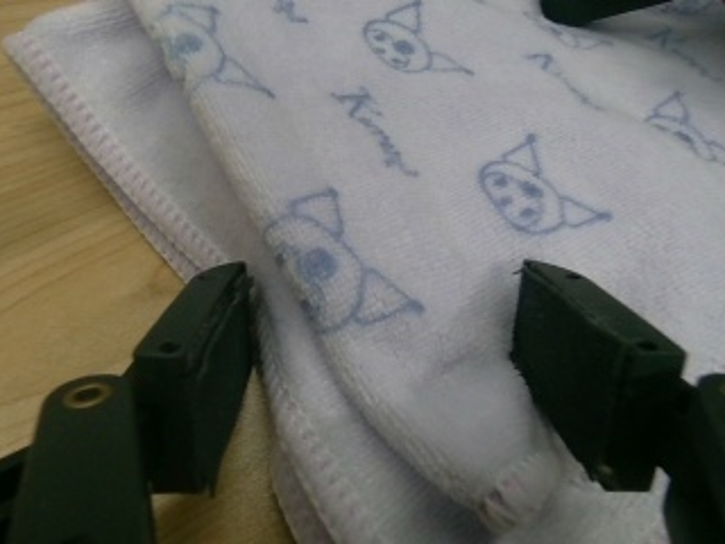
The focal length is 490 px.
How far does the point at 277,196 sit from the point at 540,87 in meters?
0.079

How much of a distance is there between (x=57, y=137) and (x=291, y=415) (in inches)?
3.84

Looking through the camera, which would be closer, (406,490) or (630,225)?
(406,490)

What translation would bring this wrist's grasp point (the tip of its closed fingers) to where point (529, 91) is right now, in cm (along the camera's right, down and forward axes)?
(3.8, -5.2, 0.9)

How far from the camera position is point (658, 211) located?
0.109 m

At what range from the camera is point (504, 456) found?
0.259ft

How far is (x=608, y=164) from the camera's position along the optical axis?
0.115 metres

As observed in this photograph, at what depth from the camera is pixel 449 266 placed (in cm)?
9.2

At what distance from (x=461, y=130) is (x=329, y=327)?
5.4 centimetres

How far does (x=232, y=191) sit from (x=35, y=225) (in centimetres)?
5.3

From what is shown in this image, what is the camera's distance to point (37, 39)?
0.305 ft

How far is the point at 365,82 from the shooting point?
10.4 cm

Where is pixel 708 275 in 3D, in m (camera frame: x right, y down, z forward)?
(0.071, 0.001, 0.105)

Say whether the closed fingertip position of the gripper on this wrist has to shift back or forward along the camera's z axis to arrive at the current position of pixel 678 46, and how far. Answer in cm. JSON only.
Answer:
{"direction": "forward", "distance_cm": 5.6}

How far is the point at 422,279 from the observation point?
88 mm

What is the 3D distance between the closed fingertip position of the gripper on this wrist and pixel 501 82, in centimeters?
6.2

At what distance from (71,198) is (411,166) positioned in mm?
81

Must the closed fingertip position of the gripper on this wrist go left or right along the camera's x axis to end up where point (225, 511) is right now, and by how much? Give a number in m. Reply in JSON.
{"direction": "left", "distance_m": 0.028}

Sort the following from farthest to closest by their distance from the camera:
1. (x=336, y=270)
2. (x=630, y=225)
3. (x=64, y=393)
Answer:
(x=630, y=225)
(x=336, y=270)
(x=64, y=393)

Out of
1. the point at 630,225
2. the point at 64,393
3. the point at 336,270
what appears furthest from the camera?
the point at 630,225

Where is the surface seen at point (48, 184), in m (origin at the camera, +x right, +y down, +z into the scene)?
(-0.076, -0.021, 0.114)

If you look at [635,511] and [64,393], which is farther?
[635,511]

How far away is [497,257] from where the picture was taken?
0.315 feet

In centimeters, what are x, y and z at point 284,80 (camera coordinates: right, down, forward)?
(-1.6, -3.8, 9.8)

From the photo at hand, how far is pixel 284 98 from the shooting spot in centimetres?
9.6

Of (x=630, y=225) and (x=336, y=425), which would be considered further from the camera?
(x=630, y=225)

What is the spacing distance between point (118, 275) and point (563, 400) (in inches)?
3.66
